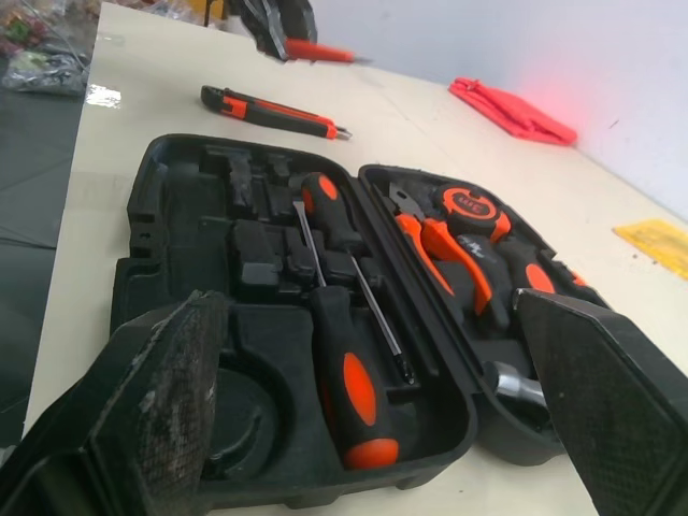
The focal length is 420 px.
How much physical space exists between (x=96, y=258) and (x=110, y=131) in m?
0.153

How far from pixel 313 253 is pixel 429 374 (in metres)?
0.095

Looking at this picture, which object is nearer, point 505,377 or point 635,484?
point 635,484

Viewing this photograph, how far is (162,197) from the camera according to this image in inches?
9.92

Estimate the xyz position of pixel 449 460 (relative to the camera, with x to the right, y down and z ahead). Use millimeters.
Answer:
(39, 75, 153)

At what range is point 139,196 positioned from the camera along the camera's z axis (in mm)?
229

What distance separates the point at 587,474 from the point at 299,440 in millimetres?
102

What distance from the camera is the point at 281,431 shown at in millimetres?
157

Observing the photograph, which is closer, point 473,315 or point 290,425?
point 290,425

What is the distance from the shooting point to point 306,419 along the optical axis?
0.521 feet

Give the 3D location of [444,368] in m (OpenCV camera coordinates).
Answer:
(0.047, 0.052, 0.196)

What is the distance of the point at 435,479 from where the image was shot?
0.183 metres

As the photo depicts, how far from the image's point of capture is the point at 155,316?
7.5cm

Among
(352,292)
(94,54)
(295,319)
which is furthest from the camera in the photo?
(94,54)

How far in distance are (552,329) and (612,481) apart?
1.12 inches

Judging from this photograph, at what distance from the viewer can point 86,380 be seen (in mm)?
59

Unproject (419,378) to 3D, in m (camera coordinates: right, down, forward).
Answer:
(0.037, 0.059, 0.201)

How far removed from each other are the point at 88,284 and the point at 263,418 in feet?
0.393

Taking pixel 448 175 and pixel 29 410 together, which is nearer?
pixel 29 410

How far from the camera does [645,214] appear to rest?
605 millimetres

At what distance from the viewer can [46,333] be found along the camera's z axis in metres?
0.184

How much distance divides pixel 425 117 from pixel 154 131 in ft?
1.393

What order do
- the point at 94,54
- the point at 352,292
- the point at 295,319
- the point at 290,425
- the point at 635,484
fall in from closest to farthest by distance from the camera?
the point at 635,484 < the point at 290,425 < the point at 295,319 < the point at 352,292 < the point at 94,54
